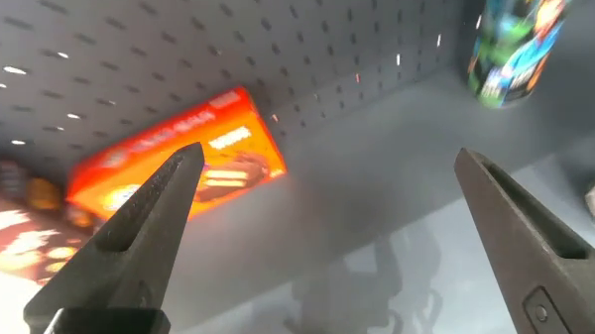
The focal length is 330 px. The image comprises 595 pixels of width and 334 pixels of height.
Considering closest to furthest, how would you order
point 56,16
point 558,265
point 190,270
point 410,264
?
1. point 558,265
2. point 56,16
3. point 410,264
4. point 190,270

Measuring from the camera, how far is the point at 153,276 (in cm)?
8.3

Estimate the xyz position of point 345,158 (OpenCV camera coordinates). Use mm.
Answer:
(52, -10, 351)

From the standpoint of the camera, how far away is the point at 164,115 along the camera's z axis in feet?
0.98

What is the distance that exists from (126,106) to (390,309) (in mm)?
280

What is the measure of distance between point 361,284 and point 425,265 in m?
0.06

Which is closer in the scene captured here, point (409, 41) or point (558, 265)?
point (558, 265)

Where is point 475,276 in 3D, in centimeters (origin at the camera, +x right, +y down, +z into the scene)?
(14.7, 9.0, 25.9)

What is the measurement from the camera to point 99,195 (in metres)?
0.28

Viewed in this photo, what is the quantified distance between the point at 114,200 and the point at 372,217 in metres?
0.24

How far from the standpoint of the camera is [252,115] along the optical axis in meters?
0.28

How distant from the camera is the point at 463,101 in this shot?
13.96 inches

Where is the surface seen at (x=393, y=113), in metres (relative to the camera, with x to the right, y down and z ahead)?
(0.110, -0.061, 0.369)

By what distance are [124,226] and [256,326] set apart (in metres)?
0.23

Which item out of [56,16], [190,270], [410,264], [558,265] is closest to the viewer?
[558,265]

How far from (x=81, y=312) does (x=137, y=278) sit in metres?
0.01

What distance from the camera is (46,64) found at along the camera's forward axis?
232 mm

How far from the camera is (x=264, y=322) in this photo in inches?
10.93

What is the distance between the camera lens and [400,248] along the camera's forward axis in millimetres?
286

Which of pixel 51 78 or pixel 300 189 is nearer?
pixel 51 78

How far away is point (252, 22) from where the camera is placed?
0.27 meters

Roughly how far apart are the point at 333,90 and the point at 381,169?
9.9 centimetres

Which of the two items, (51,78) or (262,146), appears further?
(262,146)
